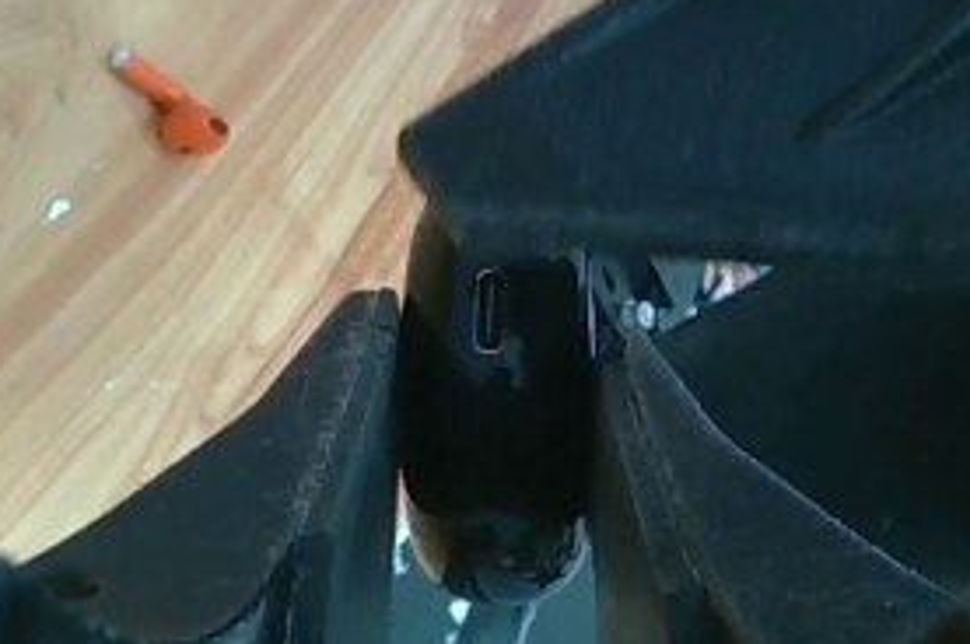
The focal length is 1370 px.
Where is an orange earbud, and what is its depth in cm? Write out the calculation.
Pixel: (187, 127)
Opposite edges: (114, 53), (211, 149)
Size in pixels = √((211 - 114)² + (149 - 53)²) = 136 px
True size ≈ 3.2 cm
Distance from the camera = focal length × true size / size in pixels = 1370 × 3.2 / 136 = 32.2 cm
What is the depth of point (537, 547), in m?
0.13
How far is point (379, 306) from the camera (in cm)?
14.4
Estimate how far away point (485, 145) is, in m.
0.12
